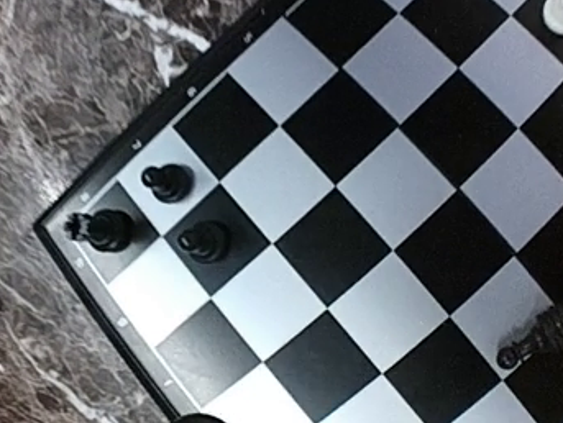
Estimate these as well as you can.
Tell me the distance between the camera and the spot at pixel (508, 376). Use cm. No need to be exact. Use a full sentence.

From the lens, the spot at pixel (508, 376) is about 19 centimetres away.

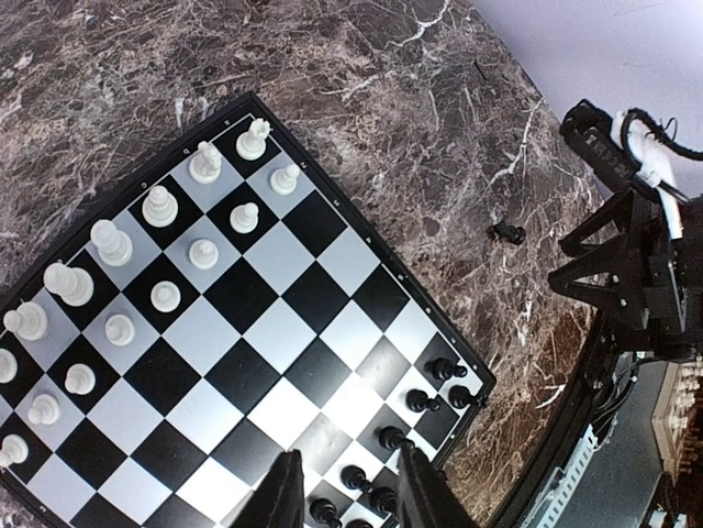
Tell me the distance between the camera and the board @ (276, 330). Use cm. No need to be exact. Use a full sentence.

From the lens, the board @ (276, 330) is about 21 centimetres away.

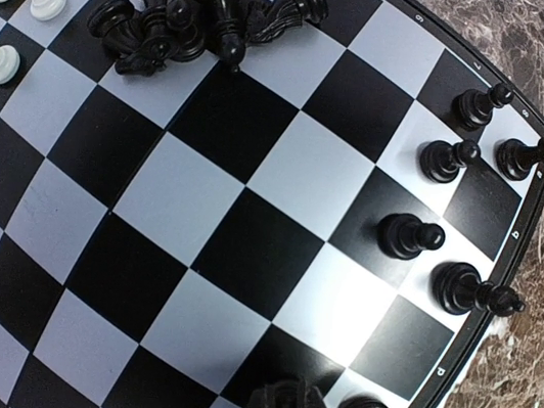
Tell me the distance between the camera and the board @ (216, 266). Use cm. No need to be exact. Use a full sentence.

From the lens, the board @ (216, 266) is about 11 centimetres away.

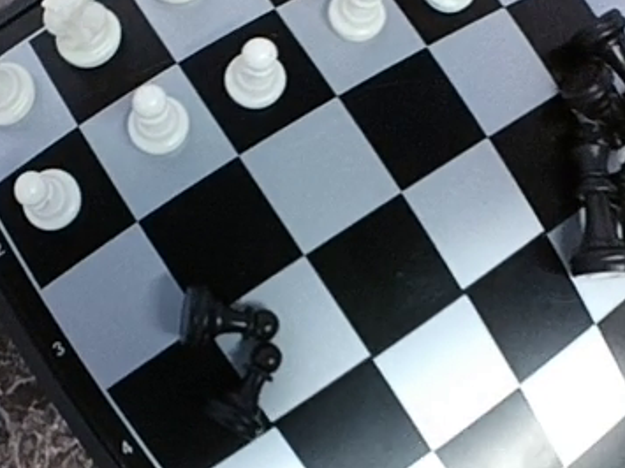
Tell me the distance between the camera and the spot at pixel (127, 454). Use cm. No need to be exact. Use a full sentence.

From the lens, the spot at pixel (127, 454) is about 15 centimetres away.

